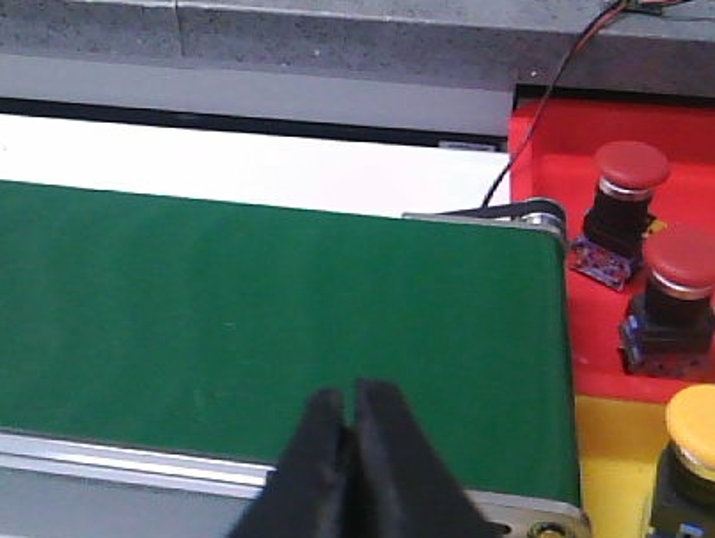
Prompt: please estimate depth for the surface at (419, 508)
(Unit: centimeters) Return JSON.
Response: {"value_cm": 8.3}

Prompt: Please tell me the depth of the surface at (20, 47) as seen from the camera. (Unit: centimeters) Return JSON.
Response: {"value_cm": 58.0}

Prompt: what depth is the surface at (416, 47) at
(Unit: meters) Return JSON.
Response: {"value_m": 0.541}

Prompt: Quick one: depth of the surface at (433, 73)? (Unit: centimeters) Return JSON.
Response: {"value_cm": 55.3}

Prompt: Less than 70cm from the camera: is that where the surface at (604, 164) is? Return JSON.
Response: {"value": true}

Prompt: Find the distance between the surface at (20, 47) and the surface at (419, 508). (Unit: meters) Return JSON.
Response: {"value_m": 0.574}

